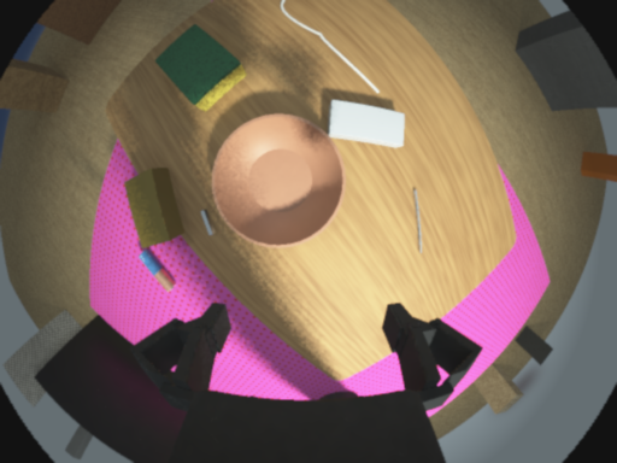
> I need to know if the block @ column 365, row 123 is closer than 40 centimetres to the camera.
yes
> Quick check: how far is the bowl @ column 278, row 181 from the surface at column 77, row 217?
169.9 centimetres
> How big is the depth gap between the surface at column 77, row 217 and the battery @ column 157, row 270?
61.8 centimetres
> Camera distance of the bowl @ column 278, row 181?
22.3 centimetres
